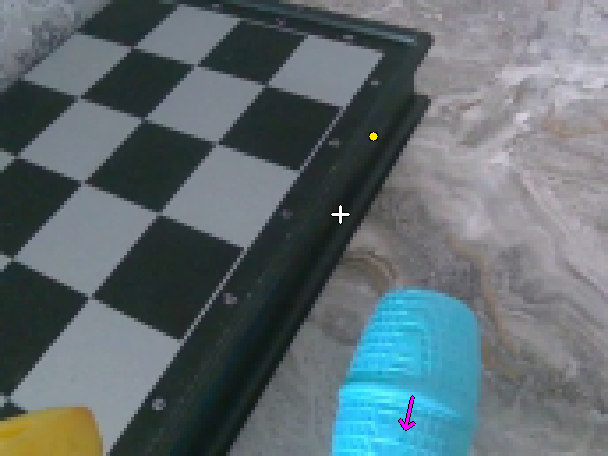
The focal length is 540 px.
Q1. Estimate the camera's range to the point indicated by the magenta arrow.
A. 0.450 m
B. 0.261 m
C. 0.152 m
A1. C

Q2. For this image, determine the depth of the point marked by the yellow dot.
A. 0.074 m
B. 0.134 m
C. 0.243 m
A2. C

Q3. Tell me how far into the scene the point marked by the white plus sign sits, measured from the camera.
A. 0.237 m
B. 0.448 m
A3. A

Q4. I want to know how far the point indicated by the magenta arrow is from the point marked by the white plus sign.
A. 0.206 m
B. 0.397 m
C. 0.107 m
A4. C

